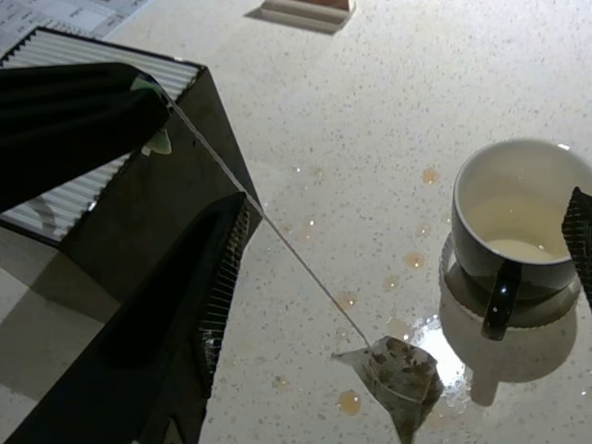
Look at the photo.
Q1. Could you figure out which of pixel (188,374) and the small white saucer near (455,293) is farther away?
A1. small white saucer near (455,293)

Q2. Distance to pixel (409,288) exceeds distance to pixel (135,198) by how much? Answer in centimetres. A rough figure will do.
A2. 7

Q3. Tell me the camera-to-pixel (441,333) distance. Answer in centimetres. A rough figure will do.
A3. 35

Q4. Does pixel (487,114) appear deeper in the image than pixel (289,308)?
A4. Yes

